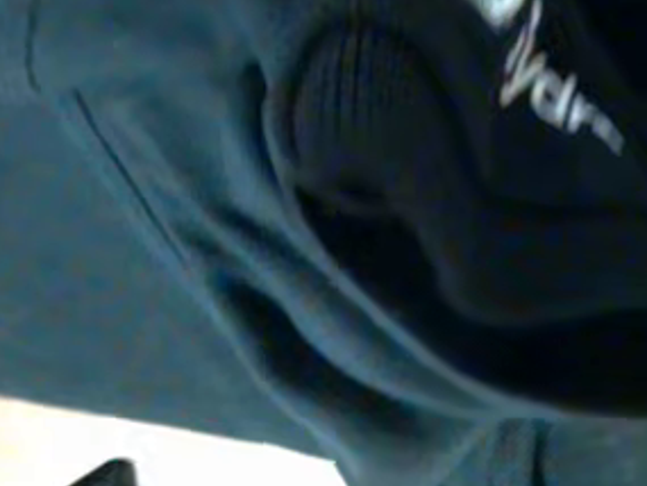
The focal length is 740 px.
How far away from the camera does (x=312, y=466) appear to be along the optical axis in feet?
0.659

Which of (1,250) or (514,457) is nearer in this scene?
(514,457)

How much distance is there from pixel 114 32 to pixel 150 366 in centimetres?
8.6

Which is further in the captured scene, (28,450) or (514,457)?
(28,450)

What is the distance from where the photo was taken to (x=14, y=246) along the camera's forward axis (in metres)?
0.197

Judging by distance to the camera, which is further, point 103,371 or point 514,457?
point 103,371

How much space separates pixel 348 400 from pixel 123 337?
7.1 cm

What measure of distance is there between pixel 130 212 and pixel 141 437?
6.8cm

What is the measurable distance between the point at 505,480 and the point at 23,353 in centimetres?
13.3

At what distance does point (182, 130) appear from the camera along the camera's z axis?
0.550ft

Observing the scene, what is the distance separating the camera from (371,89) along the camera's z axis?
4.20 inches

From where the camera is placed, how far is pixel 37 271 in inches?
7.76

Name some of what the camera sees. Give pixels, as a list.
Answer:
- cuff [475,51]

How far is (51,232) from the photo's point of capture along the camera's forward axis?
0.633 feet

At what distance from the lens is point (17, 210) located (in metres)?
0.194

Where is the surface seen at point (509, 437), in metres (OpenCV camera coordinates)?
(0.037, 0.039, 0.143)

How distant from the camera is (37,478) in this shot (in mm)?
226

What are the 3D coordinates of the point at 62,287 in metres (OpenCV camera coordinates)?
(-0.066, 0.011, 0.197)
